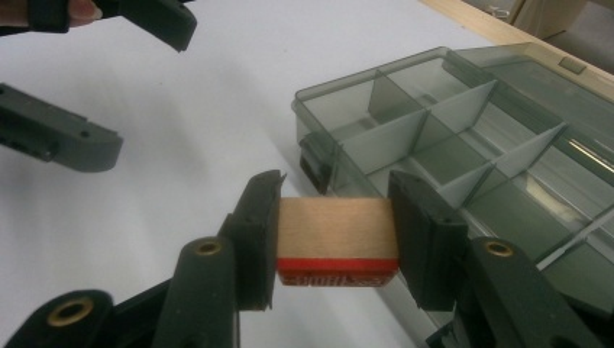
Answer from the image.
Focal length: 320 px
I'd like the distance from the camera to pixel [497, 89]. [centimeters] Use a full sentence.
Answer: The estimated depth of pixel [497, 89] from the camera is 20.8 cm.
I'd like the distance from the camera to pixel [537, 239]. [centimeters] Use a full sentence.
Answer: The estimated depth of pixel [537, 239] from the camera is 15.1 cm.
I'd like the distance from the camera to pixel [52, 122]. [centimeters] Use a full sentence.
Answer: The estimated depth of pixel [52, 122] from the camera is 10.1 cm.
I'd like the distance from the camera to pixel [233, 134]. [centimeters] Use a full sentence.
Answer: The estimated depth of pixel [233, 134] from the camera is 22.9 cm.
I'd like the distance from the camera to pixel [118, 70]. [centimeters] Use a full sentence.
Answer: The estimated depth of pixel [118, 70] from the camera is 27.2 cm.
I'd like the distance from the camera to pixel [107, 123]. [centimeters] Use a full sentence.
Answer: The estimated depth of pixel [107, 123] from the camera is 23.1 cm.
